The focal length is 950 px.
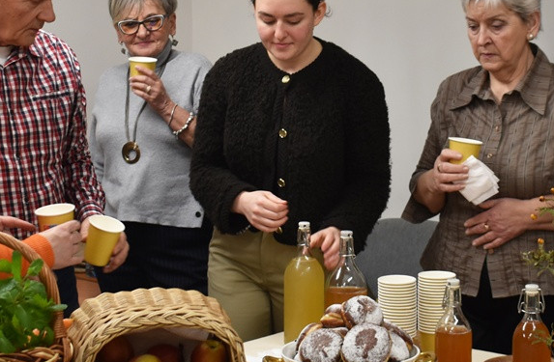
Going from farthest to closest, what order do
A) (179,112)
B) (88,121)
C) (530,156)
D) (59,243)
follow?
(88,121) → (179,112) → (530,156) → (59,243)

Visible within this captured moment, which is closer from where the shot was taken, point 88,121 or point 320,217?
point 320,217

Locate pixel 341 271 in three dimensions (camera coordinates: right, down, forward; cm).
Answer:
(14, 19, 202)

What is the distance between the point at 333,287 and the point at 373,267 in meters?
1.98

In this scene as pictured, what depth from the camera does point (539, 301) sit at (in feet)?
5.87

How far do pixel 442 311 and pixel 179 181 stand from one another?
161 centimetres

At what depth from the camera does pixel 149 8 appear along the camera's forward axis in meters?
3.41

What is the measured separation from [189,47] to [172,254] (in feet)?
7.56

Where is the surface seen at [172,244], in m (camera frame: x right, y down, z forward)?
(-0.37, 0.23, 3.40)

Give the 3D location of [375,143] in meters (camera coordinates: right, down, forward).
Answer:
(0.27, -0.10, 2.62)

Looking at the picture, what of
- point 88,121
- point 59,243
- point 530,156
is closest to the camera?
point 59,243

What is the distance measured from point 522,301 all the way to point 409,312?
303 mm

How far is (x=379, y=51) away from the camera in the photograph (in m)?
4.32

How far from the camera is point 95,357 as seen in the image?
1.50 m

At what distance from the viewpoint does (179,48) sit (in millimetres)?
5503

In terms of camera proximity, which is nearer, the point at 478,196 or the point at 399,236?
the point at 478,196

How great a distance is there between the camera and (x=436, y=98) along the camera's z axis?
2.77 metres

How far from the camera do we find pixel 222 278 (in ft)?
8.83

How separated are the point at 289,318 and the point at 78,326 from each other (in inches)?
24.8

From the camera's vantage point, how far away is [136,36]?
11.3 ft

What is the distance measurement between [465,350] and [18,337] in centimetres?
83

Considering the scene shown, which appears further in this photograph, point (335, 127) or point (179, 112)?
point (179, 112)

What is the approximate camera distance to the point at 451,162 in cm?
243
